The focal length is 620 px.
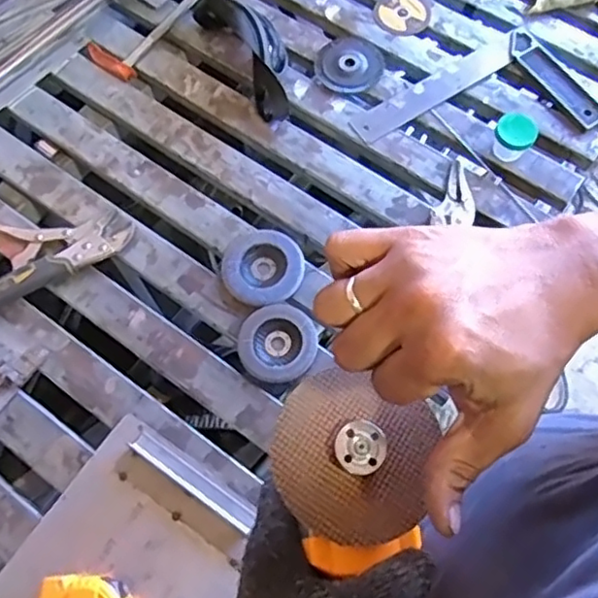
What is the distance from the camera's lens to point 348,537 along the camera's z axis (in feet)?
1.12

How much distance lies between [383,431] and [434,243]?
0.12m

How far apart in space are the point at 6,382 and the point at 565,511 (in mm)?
579

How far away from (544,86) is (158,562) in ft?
2.45

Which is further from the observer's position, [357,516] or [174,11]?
[174,11]

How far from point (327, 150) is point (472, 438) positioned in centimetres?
56.0

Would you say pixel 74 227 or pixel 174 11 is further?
pixel 174 11

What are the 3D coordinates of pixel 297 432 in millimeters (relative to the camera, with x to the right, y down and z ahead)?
(0, 77, 365)

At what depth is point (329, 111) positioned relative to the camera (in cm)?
82.0

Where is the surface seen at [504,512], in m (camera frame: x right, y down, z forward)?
(0.115, 0.118, 0.350)

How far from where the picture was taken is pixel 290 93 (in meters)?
0.83

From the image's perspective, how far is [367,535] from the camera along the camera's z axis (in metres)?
0.34

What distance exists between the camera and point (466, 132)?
2.624 ft

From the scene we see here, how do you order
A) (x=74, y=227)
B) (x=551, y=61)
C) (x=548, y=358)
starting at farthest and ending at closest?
(x=551, y=61), (x=74, y=227), (x=548, y=358)

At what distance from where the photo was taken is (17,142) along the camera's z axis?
2.634ft

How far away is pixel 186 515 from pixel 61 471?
0.14m

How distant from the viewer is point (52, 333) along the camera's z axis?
71.4cm

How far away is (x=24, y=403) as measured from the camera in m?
0.69

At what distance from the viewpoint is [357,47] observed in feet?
2.79

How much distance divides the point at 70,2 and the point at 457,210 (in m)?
0.63

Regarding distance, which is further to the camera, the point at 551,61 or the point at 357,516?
the point at 551,61

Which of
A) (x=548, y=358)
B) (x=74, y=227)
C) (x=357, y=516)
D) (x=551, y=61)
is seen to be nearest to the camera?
(x=548, y=358)

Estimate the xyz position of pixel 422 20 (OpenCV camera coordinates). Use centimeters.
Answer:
(18.0, -40.5, 87.0)
